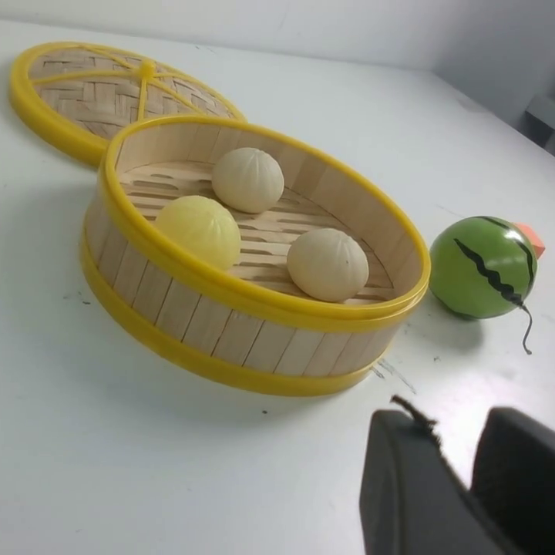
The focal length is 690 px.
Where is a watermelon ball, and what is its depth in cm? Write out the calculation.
Location: (484, 259)
Edge pixels: (483, 216), (483, 317)
Apparent size = 317 - 216 = 101 px
Real size ≈ 7.3 cm
Distance = focal length · real size / apparent size = 690 · 7.3 / 101 = 49.9 cm
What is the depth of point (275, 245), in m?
0.474
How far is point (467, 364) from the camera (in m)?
0.489
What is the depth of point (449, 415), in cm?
43.8
